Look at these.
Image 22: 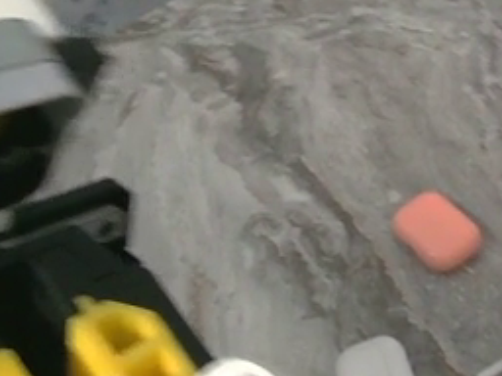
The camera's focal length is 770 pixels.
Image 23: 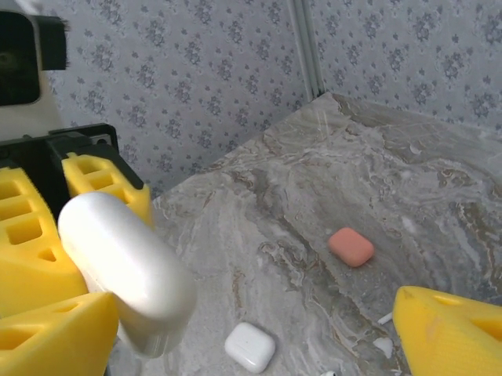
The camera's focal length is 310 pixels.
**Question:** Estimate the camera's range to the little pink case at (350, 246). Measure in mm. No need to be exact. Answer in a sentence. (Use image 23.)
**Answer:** The camera sees the little pink case at (350, 246) at a depth of 419 millimetres.

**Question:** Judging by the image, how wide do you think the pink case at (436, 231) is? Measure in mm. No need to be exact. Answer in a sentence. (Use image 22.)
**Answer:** Edge to edge, the pink case at (436, 231) spans 61 millimetres.

